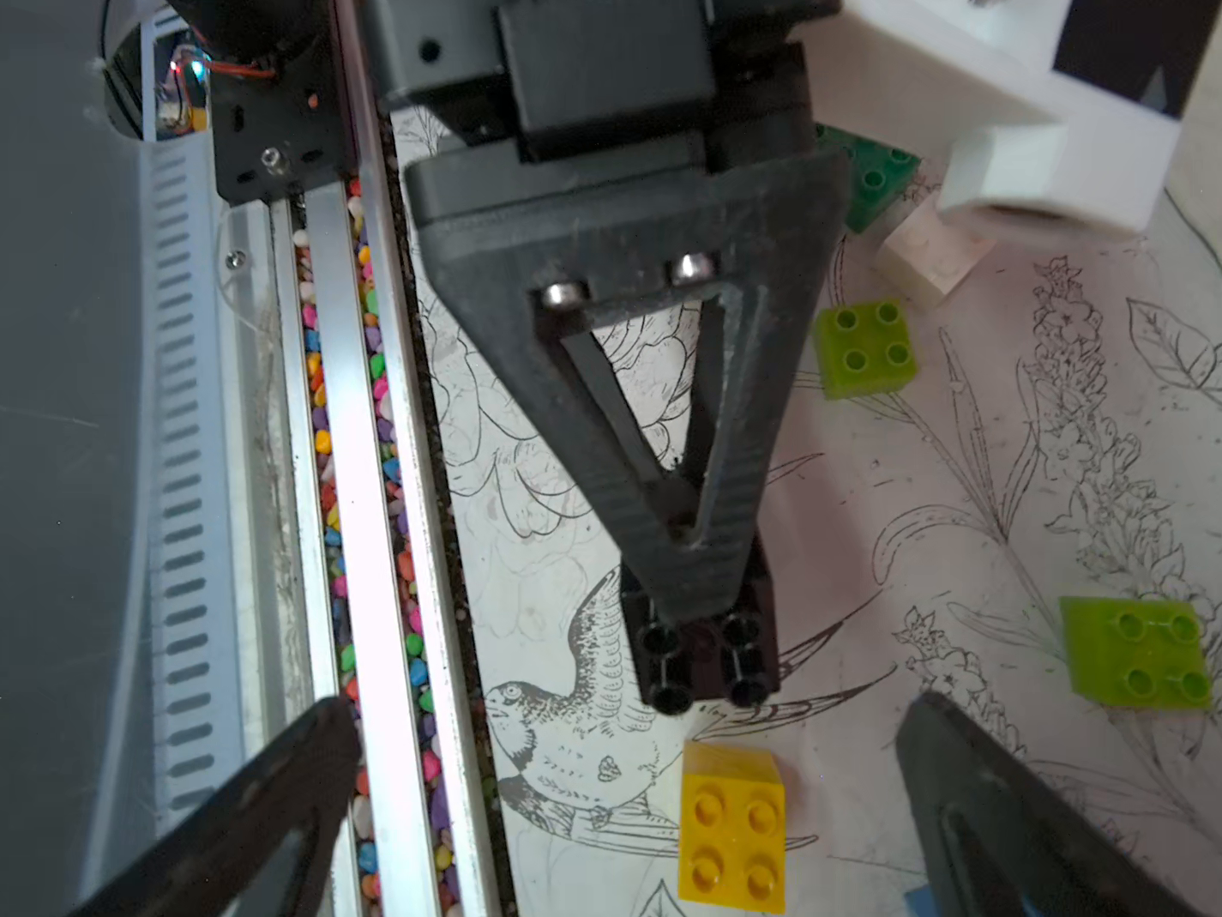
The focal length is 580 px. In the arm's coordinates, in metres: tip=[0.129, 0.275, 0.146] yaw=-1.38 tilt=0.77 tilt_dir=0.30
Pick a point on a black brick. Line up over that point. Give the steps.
Black brick: at (700, 672)
Where the gripper would land: (644, 700)
Error right in the picture ≈ 0.012 m
Error up in the picture ≈ 0.005 m
Picture right, in the arm's axes = (cos(yaw), sin(yaw)) = (cos(-1.38), sin(-1.38)) = (0.190, -0.982)
Picture up, in the arm's axes = (-sin(yaw), cos(yaw)) = (0.982, 0.190)
Move = error right × picture right + error up × picture up = 0.012 × (0.190, -0.982) + 0.005 × (0.982, 0.190) = (0.007, -0.011) m
New position = tip + move = (0.129, 0.275) + (0.007, -0.011) = (0.136, 0.264) m
Distance to move = √(0.007² + (-0.011)²) = 0.013 m
Already lined up (within 0.02 m)? 0.013 < 0.02, so yes
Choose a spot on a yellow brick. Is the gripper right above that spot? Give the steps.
Yellow brick: at (731, 829)
Where the gripper would land: (644, 700)
Error right in the picture ≈ 0.021 m
Error up in the picture ≈ -0.044 m
Picture right, in the arm's axes = (cos(yaw), sin(yaw)) = (cos(-1.38), sin(-1.38)) = (0.190, -0.982)
Picture up, in the arm's axes = (-sin(yaw), cos(yaw)) = (0.982, 0.190)
Move = error right × picture right + error up × picture up = 0.021 × (0.190, -0.982) + (-0.044) × (0.982, 0.190) = (-0.039, -0.029) m
New position = tip + move = (0.129, 0.275) + (-0.039, -0.029) = (0.090, 0.246) m
Distance to move = √((-0.039)² + (-0.029)²) = 0.049 m
Lined up (within 0.02 m)? 0.049 ≥ 0.02, so no
